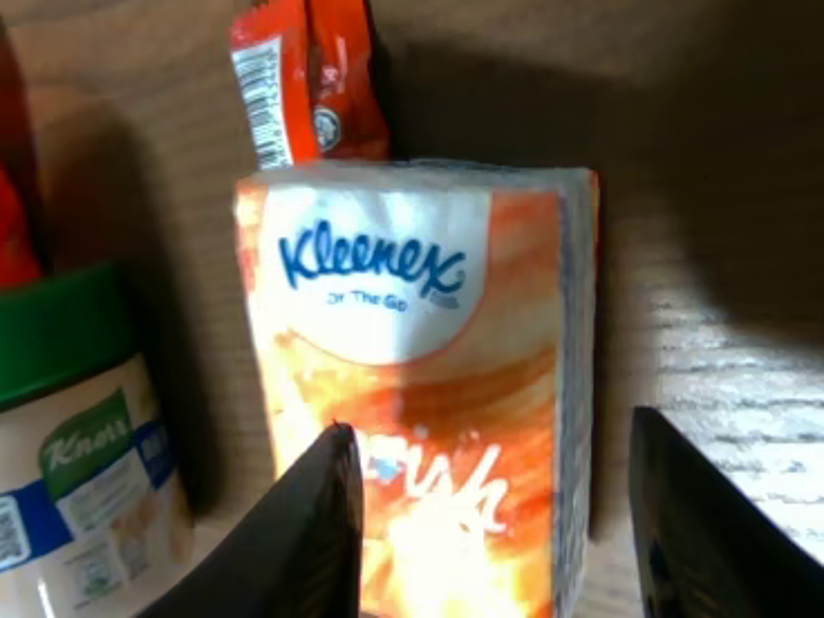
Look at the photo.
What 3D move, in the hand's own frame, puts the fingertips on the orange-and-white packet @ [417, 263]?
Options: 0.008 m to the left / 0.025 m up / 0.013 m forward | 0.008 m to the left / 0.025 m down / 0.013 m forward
0.008 m to the left / 0.025 m up / 0.013 m forward
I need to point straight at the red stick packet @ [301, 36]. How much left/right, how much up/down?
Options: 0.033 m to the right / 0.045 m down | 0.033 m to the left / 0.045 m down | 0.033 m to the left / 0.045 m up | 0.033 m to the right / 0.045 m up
0.033 m to the left / 0.045 m up
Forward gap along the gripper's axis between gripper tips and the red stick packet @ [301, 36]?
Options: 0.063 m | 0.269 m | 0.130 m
0.063 m
